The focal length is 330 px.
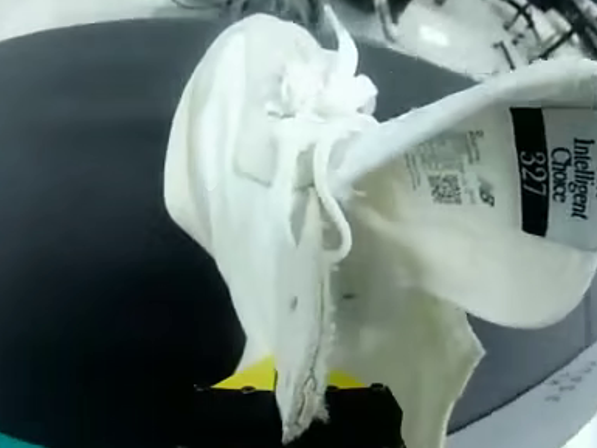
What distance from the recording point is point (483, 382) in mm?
247

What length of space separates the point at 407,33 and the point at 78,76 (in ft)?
5.705

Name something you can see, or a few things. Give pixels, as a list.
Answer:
- shoe (340, 206)

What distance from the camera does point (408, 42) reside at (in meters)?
1.468

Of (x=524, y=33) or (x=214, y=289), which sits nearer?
(x=214, y=289)

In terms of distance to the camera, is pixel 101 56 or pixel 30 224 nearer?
pixel 30 224

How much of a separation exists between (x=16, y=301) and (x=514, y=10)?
371.1 cm

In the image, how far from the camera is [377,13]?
978 mm

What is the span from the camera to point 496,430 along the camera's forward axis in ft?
0.678

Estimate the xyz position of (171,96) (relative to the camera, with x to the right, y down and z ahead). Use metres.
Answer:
(-0.106, -0.107, 0.246)

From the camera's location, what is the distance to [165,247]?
214 millimetres

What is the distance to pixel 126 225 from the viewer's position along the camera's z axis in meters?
0.211

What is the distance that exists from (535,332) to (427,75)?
1.036 ft

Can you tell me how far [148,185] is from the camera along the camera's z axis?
0.223 meters

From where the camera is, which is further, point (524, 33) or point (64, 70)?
point (524, 33)

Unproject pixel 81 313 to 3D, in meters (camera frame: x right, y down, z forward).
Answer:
(-0.152, 0.062, 0.187)

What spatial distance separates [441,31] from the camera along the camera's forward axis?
1610mm

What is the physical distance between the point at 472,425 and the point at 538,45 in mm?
3185
